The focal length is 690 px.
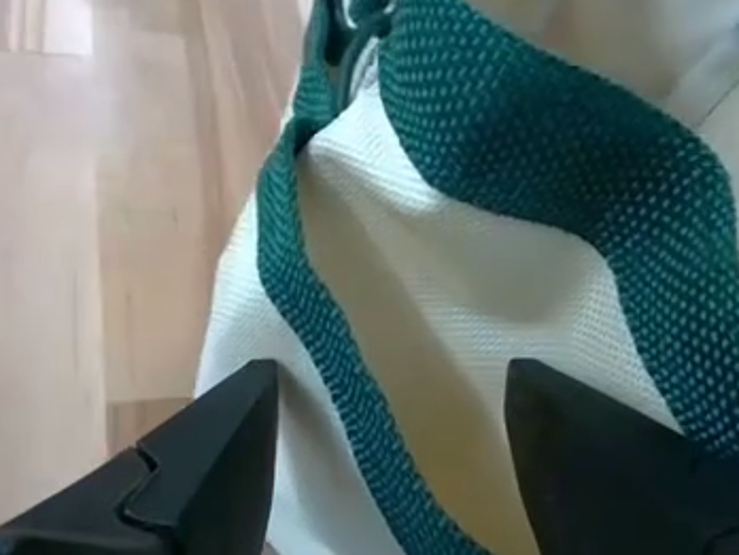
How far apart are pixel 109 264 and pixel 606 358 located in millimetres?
163

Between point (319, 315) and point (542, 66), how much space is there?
0.152 ft

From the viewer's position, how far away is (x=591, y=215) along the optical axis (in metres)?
0.091

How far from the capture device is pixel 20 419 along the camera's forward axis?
0.177 m

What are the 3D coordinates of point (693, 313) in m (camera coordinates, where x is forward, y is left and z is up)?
(0.083, -0.038, -0.004)

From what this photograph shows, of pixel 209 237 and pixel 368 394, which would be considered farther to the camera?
pixel 209 237

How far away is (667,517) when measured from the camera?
0.065 metres

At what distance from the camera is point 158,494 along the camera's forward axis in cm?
6.4

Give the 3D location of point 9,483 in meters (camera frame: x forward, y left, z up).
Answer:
(0.167, 0.091, -0.052)

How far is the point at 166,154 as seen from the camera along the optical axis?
243 mm

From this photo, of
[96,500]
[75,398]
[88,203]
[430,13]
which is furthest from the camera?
[88,203]

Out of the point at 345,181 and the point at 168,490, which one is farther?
the point at 345,181

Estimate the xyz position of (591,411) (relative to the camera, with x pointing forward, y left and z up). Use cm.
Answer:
(8.6, -2.7, -1.7)

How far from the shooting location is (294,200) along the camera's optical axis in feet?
0.345

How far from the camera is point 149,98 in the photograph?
0.255 metres

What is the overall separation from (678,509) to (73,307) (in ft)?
0.586

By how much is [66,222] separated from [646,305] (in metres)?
0.183

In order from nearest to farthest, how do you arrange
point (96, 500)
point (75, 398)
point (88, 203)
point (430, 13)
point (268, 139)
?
1. point (96, 500)
2. point (430, 13)
3. point (75, 398)
4. point (88, 203)
5. point (268, 139)

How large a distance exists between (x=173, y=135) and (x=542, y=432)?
7.74 inches

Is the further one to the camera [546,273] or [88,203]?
[88,203]

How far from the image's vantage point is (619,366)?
0.092 m

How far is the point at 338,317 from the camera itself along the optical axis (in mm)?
103

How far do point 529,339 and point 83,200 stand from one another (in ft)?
0.556
